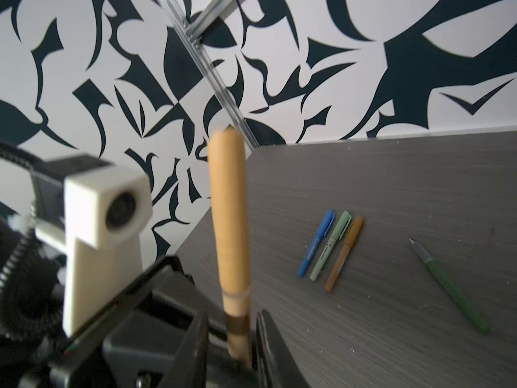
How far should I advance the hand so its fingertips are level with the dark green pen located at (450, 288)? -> Approx. 12.1 centimetres.
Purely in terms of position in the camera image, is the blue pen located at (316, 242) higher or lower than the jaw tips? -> Higher.
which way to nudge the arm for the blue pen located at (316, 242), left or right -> Right!
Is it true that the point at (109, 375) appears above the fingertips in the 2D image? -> No.
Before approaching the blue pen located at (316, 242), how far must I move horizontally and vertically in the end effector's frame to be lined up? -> Right 15.8 centimetres, then down 16.5 centimetres.
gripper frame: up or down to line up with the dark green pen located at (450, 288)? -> Down.
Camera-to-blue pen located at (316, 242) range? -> Roughly 40.3 centimetres.
